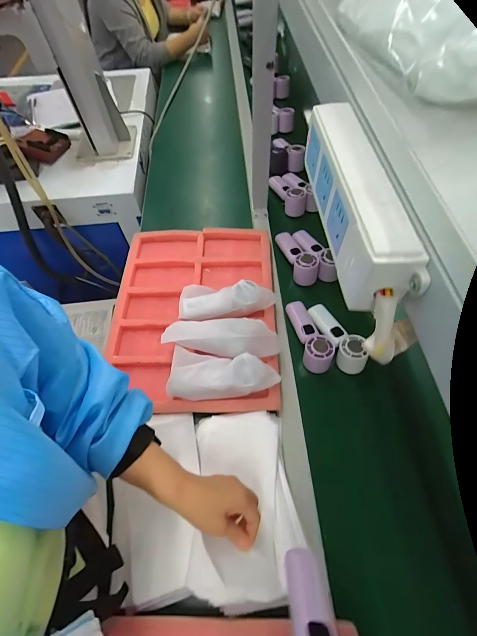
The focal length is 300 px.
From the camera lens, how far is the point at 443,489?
54.3 centimetres

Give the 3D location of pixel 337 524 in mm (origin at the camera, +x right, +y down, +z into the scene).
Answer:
(191, 397, 580)

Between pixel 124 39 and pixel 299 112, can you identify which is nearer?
pixel 299 112

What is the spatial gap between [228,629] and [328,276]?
61.2 centimetres

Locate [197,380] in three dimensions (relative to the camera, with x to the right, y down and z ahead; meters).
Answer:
(-0.070, 0.106, 0.511)

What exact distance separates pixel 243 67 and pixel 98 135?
751 millimetres

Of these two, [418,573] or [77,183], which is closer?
[418,573]

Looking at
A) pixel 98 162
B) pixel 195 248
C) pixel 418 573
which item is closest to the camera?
pixel 418 573

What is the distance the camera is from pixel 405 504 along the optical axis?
0.561 m

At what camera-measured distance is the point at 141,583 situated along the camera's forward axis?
0.416 metres

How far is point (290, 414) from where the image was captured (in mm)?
564

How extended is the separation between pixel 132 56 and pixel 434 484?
1741 mm

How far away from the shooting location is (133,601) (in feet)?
1.312

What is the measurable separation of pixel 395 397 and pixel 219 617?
1.520 feet

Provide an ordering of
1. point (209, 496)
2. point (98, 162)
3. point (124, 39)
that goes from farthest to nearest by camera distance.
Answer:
point (124, 39) > point (98, 162) > point (209, 496)

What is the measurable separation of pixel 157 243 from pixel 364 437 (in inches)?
25.03

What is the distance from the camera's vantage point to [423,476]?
1.849 feet

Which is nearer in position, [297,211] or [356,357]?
[356,357]

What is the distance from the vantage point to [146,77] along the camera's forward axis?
1.216 metres

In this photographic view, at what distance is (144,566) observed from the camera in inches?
16.96

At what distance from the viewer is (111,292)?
1112 millimetres

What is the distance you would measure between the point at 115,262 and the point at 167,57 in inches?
36.17

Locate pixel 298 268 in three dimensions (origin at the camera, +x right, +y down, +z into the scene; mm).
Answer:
(130, -107, 653)
